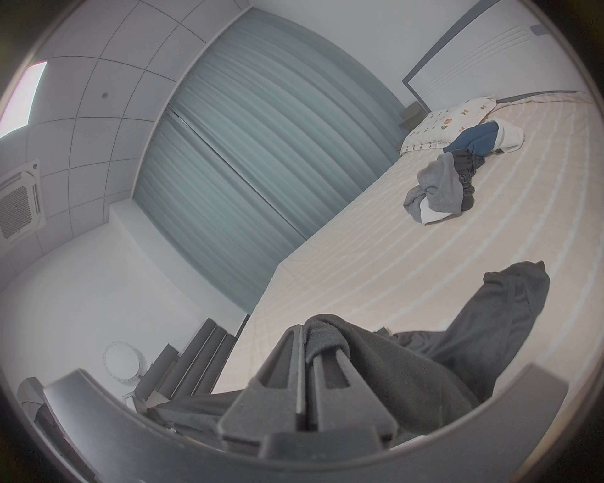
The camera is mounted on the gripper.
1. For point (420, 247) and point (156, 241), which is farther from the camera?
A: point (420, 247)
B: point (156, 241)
B
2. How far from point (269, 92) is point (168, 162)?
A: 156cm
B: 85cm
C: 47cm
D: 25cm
A
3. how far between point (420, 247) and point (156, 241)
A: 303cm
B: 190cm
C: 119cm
A
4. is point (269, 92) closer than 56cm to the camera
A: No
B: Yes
A
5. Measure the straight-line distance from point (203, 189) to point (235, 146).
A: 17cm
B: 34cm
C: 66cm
C
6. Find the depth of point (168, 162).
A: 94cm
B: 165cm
B
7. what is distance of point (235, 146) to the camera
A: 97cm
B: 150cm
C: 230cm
B
